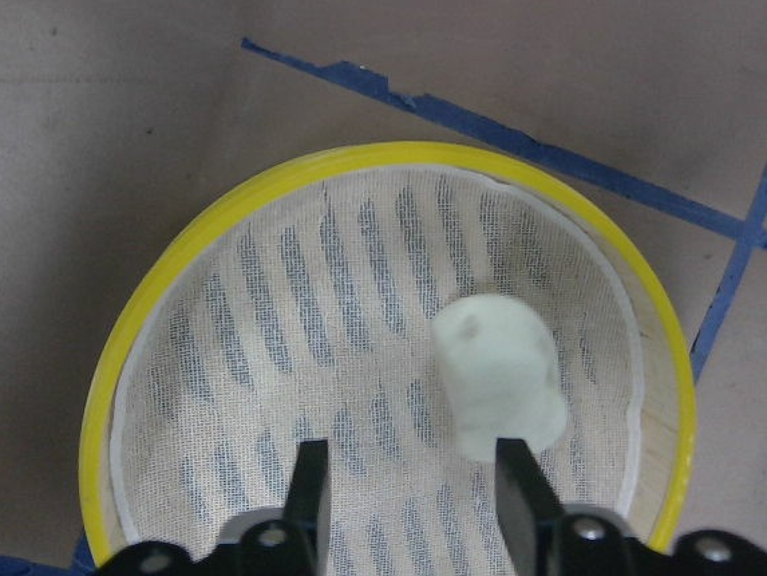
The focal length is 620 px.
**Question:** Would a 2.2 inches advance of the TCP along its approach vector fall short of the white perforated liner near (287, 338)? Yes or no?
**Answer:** Yes

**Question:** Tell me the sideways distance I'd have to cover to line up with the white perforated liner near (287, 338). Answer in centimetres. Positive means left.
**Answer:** 4.3

